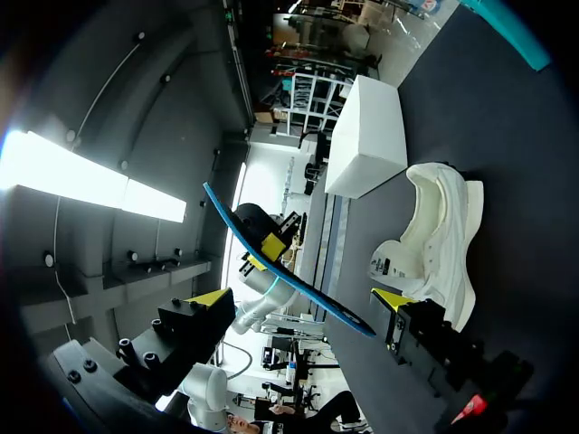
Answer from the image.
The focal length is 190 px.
- Guess how far the shoe near (434, 239) is from the lens. Reply in plain English.
- Looking through the camera, the shoe near (434, 239) is about 17.9 cm away.
- Camera distance of the spot at (345, 337)? Reply in plain English.
- The distance from the camera to the spot at (345, 337) is 61.3 cm.
- Give me the range from the camera to the spot at (249, 74). Reply in plain English.
- From the viewpoint of this photo, the spot at (249, 74) is 313.8 cm away.
- For the spot at (367, 88) and the spot at (445, 215), which is farther from the camera? Reply in plain English.
- Of the spot at (367, 88) and the spot at (445, 215), the one farther from the camera is the spot at (367, 88).
- From the camera, how far is the spot at (161, 250)? Reply in plain English.
- The depth of the spot at (161, 250) is 296.1 cm.
- How far is the shoe near (434, 239) from the spot at (445, 215)? Reply in plain English.
- The direct distance between the shoe near (434, 239) and the spot at (445, 215) works out to 3.6 cm.
- Pick the farther one: the spot at (353, 104) or the spot at (299, 155). Reply in plain English.
- Depth comparison of the spot at (353, 104) and the spot at (299, 155): the farther is the spot at (299, 155).
- The spot at (367, 88) and the spot at (345, 337): distance? Reply in plain English.
- Straight-line distance, the spot at (367, 88) to the spot at (345, 337): 84.8 cm.
